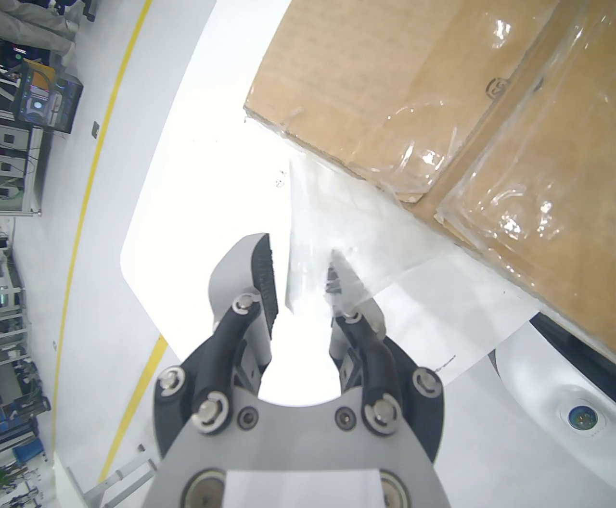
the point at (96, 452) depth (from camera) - 93.2 inches
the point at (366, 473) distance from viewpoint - 1.9 inches
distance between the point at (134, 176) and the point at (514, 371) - 80.6 inches
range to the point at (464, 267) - 9.0 inches
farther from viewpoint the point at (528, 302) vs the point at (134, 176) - The point at (134, 176)
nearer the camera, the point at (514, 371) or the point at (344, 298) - The point at (344, 298)
